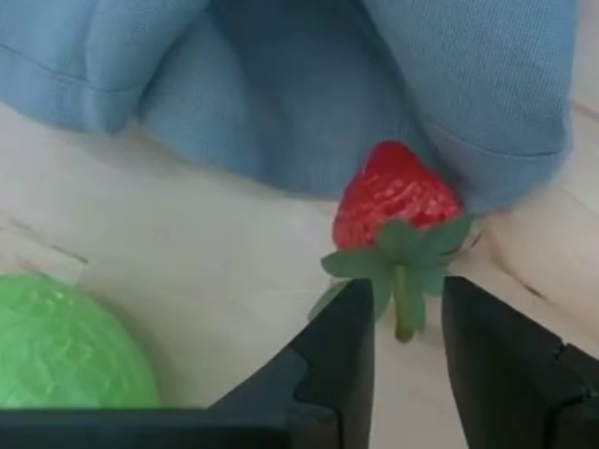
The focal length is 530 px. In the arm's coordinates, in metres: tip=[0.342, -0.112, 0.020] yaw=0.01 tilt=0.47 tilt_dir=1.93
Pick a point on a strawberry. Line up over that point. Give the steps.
Strawberry: pixel (401, 225)
Where the gripper would land: (414, 291)
Error right in the picture: about -0.002 m
Error up in the picture: about 0.015 m
Picture right, in the arm's axes = (cos(yaw), sin(yaw)) = (cos(0.01), sin(0.01)) = (1.000, 0.010)
Picture up, in the arm's axes = (-sin(yaw), cos(yaw)) = (-0.010, 1.000)
Move = error right * picture right + error up * picture up = -0.002 * (1.000, 0.010) + 0.015 * (-0.010, 1.000) = (-0.002, 0.015) m
Goal = tip + move = (0.342, -0.112) + (-0.002, 0.015) = (0.340, -0.097) m
Length of the move = sqrt((-0.002)^2 + 0.015^2) = 0.015 m
Lined up before moving (within 0.02 m)? 0.015 < 0.02, so yes
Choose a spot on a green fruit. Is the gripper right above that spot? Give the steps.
Green fruit: pixel (21, 346)
Where the gripper would land: (414, 291)
Error right in the picture: about -0.086 m
Error up in the picture: about -0.012 m
Picture right, in the arm's axes = (cos(yaw), sin(yaw)) = (cos(0.01), sin(0.01)) = (1.000, 0.010)
Picture up, in the arm's axes = (-sin(yaw), cos(yaw)) = (-0.010, 1.000)
Move = error right * picture right + error up * picture up = -0.086 * (1.000, 0.010) + (-0.012) * (-0.010, 1.000) = (-0.086, -0.013) m
Goal = tip + move = (0.342, -0.112) + (-0.086, -0.013) = (0.256, -0.125) m
Length of the move = sqrt((-0.086)^2 + (-0.013)^2) = 0.087 m
Lined up (within 0.02 m)? 0.087 >= 0.02, so no
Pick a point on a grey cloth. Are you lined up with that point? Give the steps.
Grey cloth: pixel (297, 36)
Where the gripper would land: (414, 291)
Error right in the picture: about -0.033 m
Error up in the picture: about 0.070 m
Picture right, in the arm's axes = (cos(yaw), sin(yaw)) = (cos(0.01), sin(0.01)) = (1.000, 0.010)
Picture up, in the arm's axes = (-sin(yaw), cos(yaw)) = (-0.010, 1.000)
Move = error right * picture right + error up * picture up = -0.033 * (1.000, 0.010) + 0.070 * (-0.010, 1.000) = (-0.034, 0.070) m
Goal = tip + move = (0.342, -0.112) + (-0.034, 0.070) = (0.308, -0.042) m
Length of the move = sqrt((-0.034)^2 + 0.070^2) = 0.078 m
Lined up (within 0.02 m)? 0.078 >= 0.02, so no
